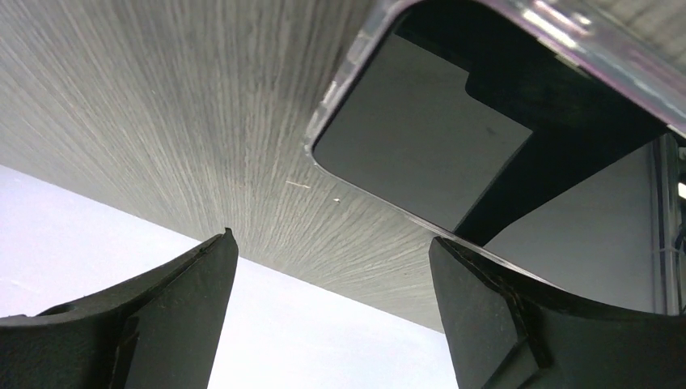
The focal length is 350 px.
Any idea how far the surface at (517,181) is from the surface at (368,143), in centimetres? Just about 3.6 centimetres.
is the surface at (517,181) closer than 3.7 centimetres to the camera No.
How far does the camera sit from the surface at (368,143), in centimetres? I'd say 8.9 centimetres.
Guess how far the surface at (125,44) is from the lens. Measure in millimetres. Close to 99 millimetres.
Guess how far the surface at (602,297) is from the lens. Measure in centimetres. Around 11.6 centimetres.
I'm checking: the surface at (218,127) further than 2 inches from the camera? Yes.
